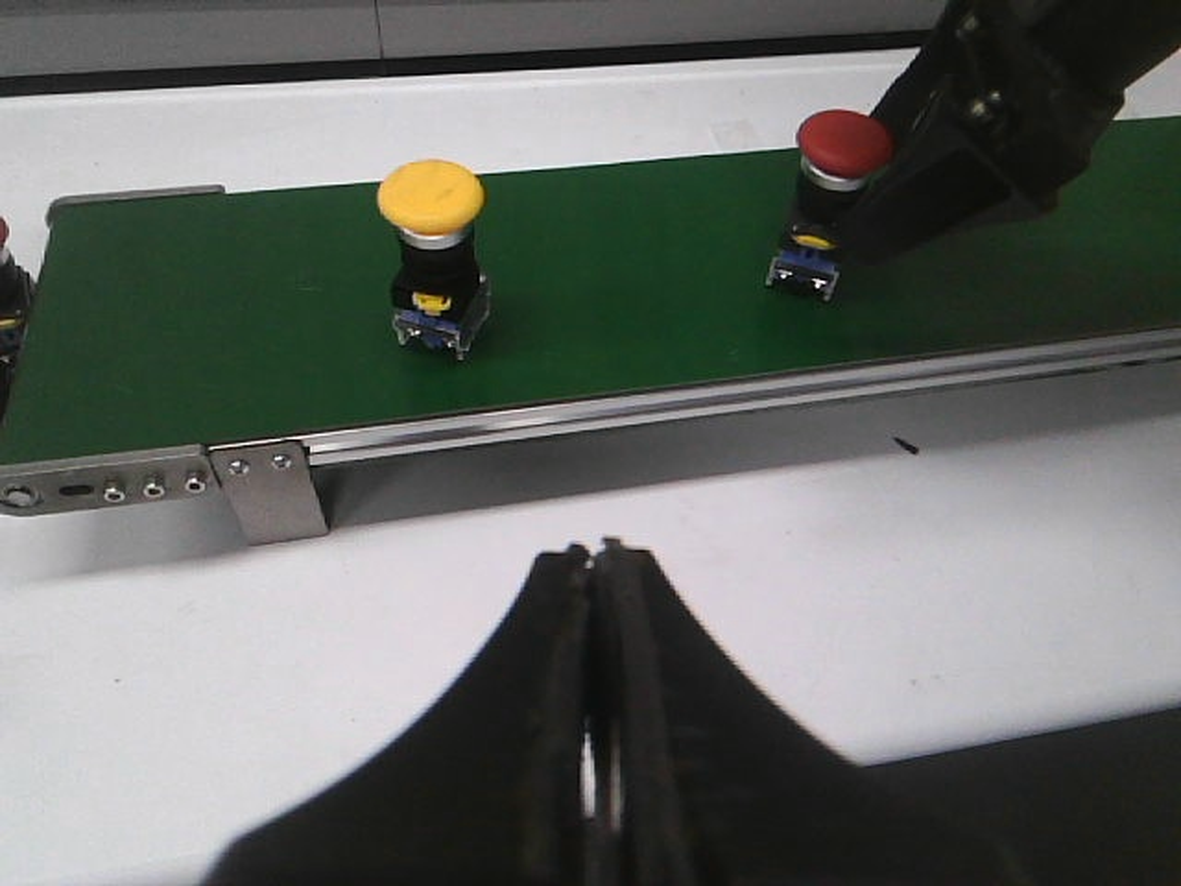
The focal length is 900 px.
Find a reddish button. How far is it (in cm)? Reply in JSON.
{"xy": [842, 143], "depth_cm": 35.7}
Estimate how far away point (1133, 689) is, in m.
0.374
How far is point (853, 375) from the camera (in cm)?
38.6
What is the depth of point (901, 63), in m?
0.664
